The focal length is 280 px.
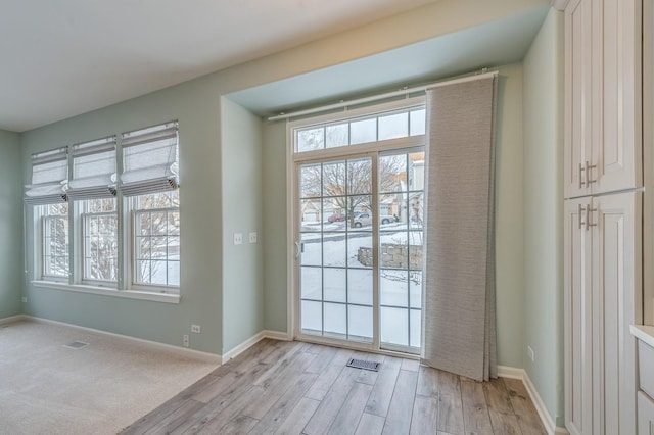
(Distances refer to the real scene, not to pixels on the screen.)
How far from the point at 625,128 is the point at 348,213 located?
2.01 metres

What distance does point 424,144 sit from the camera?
8.20 feet

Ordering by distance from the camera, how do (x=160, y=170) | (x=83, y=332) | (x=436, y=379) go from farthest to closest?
(x=83, y=332), (x=160, y=170), (x=436, y=379)

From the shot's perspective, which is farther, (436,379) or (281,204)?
(281,204)

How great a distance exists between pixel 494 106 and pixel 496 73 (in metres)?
0.24

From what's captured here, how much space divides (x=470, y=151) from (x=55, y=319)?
5228mm

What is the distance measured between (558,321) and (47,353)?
14.4ft

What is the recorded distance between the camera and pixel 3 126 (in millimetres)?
3842

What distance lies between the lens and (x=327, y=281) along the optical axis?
2961 mm

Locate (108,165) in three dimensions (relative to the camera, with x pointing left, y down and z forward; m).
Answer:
(2.56, -0.60, 3.30)

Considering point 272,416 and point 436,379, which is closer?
point 272,416

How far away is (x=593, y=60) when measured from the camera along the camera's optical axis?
1348mm

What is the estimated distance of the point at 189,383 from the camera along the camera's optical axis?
2.28 m

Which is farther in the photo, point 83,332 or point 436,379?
point 83,332

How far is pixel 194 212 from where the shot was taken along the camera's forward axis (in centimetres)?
276

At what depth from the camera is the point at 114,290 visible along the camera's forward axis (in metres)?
3.19

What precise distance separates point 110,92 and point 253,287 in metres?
2.54

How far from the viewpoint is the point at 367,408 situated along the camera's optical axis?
1.92 m

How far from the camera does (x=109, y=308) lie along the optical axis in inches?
127

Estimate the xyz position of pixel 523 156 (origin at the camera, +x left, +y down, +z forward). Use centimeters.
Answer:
(-153, -47, 220)

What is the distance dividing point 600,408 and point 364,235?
1.87 m

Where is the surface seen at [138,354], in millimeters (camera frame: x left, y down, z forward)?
(1868, 1362, 2791)

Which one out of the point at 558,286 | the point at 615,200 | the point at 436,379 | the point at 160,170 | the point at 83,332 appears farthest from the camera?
the point at 83,332
